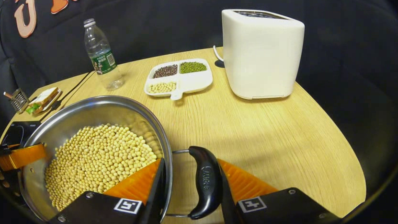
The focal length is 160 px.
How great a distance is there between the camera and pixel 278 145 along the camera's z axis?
186mm

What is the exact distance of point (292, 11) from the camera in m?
0.413

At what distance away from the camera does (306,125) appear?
19.7cm

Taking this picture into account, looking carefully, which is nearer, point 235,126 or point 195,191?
point 195,191

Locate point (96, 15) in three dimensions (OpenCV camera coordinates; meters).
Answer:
(-0.403, -0.421, 0.383)

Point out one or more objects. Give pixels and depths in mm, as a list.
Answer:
- white toaster (262, 53): 187 mm
- pot (96, 104): 198 mm

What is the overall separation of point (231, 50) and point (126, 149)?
0.783 feet

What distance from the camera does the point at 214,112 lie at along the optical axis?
10.07 inches

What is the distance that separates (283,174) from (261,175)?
0.095 feet

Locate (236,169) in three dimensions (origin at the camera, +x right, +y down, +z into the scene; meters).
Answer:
(0.032, 0.057, 0.120)

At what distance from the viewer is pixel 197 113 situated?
10.23 inches

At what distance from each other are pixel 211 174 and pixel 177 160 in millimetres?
94

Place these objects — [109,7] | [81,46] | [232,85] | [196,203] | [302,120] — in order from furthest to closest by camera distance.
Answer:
[81,46], [109,7], [232,85], [302,120], [196,203]

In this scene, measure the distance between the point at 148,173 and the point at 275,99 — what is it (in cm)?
23.9

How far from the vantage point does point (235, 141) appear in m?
0.206

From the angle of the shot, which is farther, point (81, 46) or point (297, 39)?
point (81, 46)

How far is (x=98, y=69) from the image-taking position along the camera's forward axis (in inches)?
12.38

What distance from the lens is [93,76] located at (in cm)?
46.5
